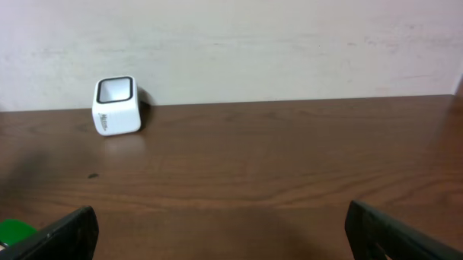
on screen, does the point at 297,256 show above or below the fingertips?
The point at 297,256 appears below the fingertips in the picture.
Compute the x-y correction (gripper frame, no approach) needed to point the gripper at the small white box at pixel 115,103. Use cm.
You'd move 19.7 cm left and 6.8 cm down.
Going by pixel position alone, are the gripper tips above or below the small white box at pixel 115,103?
The gripper tips appear below the small white box at pixel 115,103 in the picture.
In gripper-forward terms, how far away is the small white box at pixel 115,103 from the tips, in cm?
Approx. 38.0 cm.
